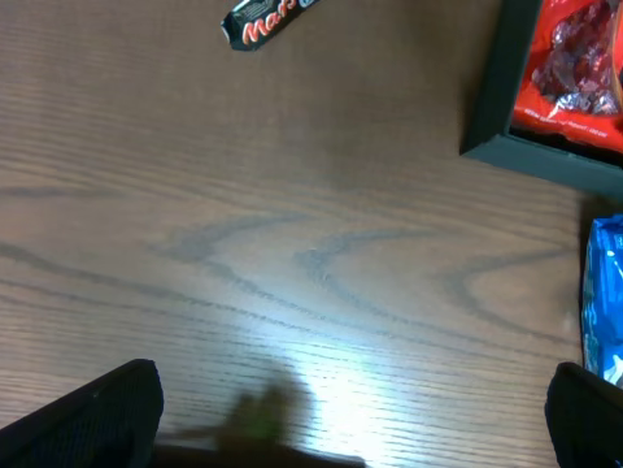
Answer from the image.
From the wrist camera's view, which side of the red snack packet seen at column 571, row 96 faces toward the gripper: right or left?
Left.

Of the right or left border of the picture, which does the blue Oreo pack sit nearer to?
Right.

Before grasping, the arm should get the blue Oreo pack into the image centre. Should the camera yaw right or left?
Right.

